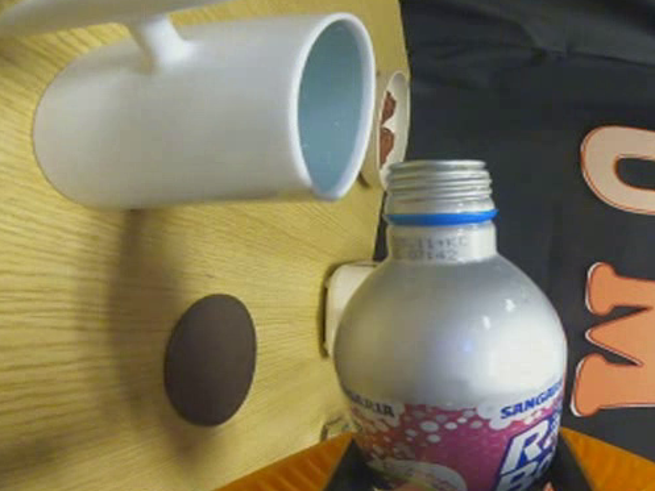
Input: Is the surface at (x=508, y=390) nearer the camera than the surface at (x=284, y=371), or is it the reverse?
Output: the surface at (x=508, y=390)
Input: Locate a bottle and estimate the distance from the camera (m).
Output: (x=452, y=373), 0.089 meters
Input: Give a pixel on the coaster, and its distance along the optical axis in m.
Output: (x=208, y=360), 0.264 meters
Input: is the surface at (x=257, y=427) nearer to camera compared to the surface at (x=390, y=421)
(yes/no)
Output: no
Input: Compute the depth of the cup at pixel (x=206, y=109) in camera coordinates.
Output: 0.125 meters
